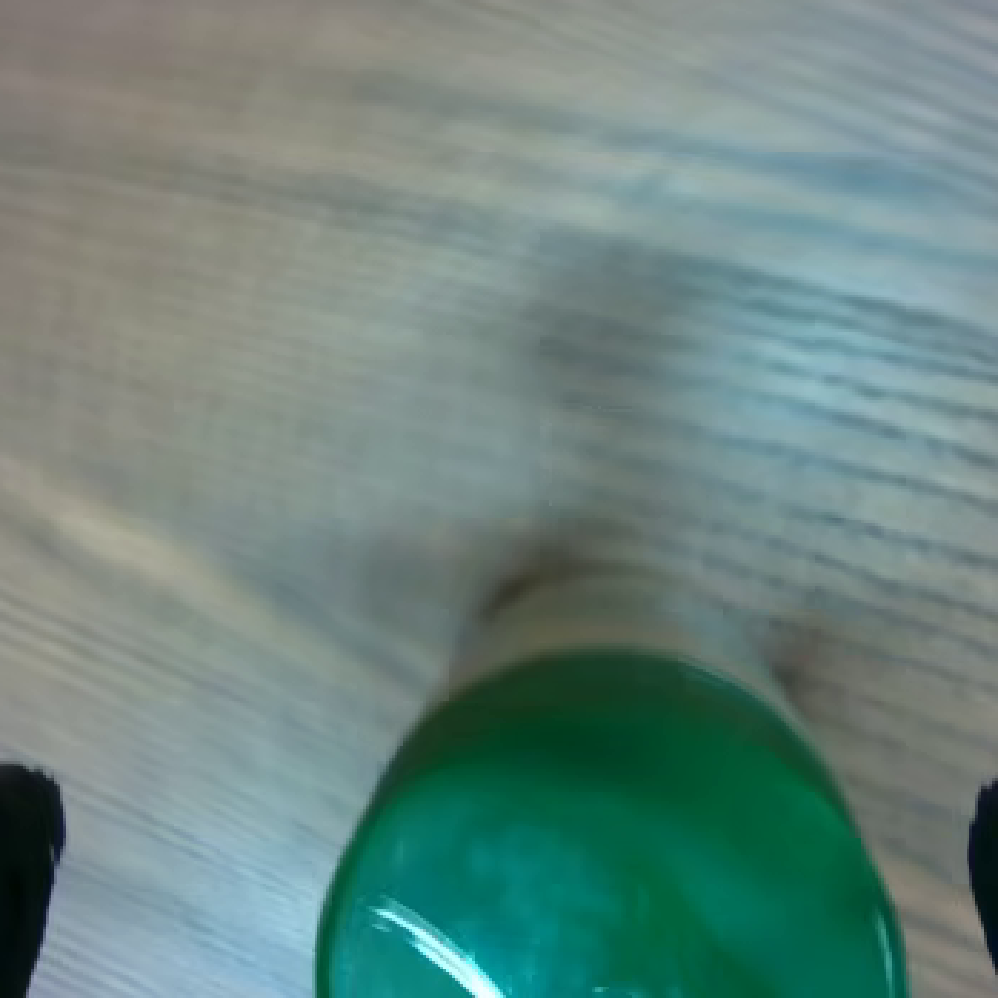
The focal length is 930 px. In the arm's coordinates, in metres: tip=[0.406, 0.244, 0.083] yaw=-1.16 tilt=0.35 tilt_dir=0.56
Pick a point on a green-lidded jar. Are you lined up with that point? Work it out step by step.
Green-lidded jar: at (607, 850)
Spot straight below the gripper: (530, 820)
Offset right in the picture ≈ 0.007 m
Offset up in the picture ≈ 0.001 m
Picture right, in the arm's axes = (cos(yaw), sin(yaw)) = (cos(-1.16), sin(-1.16)) = (0.399, -0.917)
Picture up, in the arm's axes = (-sin(yaw), cos(yaw)) = (0.917, 0.399)
Move = offset right × picture right + offset up × picture up = 0.007 × (0.399, -0.917) + 0.001 × (0.917, 0.399) = (0.004, -0.006) m
Goal = tip + move = (0.406, 0.244) + (0.004, -0.006) = (0.410, 0.238) m
Length of the move = √(0.004² + (-0.006)²) = 0.007 m
Lined up (within 0.02 m)? 0.007 < 0.02, so yes
